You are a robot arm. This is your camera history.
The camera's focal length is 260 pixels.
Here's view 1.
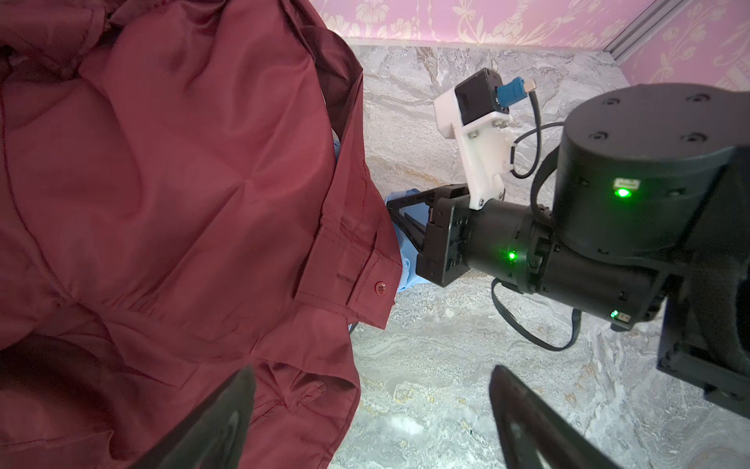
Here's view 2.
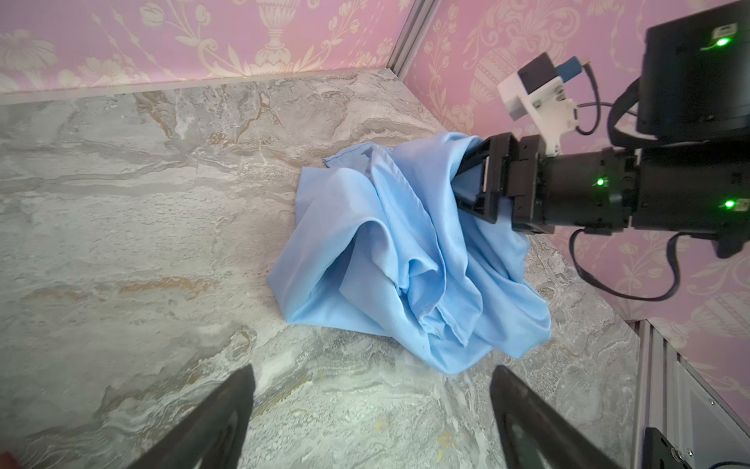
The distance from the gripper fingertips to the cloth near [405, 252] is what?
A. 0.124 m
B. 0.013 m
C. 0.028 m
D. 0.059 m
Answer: A
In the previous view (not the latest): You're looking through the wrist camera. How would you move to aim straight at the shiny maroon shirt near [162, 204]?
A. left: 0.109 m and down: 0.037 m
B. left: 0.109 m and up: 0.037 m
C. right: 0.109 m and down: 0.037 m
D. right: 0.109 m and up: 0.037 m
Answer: B
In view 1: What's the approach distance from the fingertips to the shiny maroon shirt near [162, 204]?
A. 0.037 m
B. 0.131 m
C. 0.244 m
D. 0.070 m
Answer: D
